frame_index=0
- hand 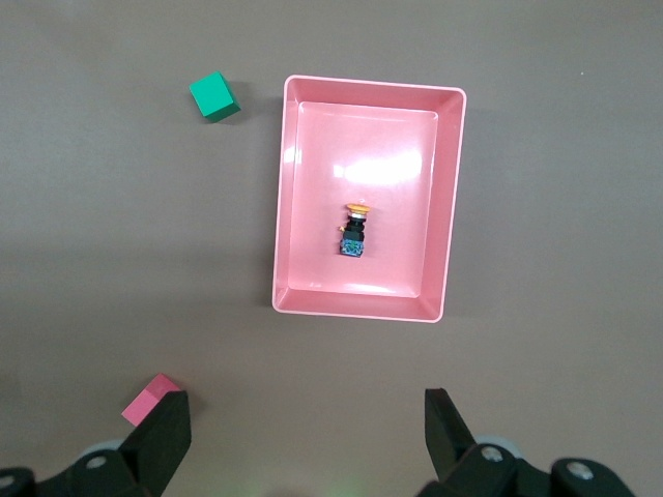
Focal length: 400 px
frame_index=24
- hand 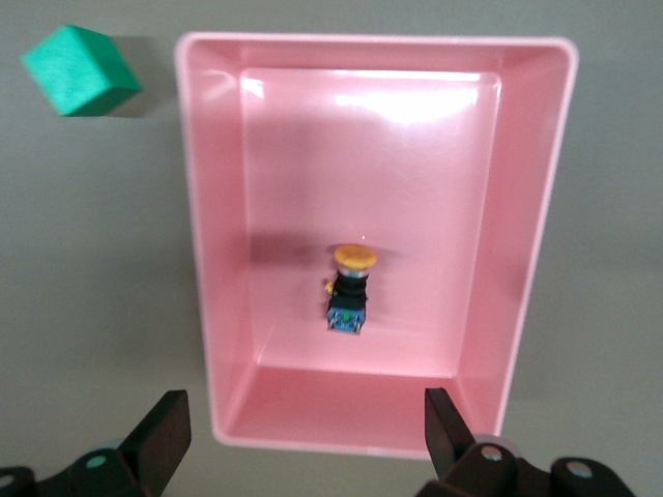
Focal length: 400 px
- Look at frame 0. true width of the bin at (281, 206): 24.8 cm
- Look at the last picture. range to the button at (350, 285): 36.7 cm
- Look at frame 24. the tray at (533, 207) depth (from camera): 27.5 cm
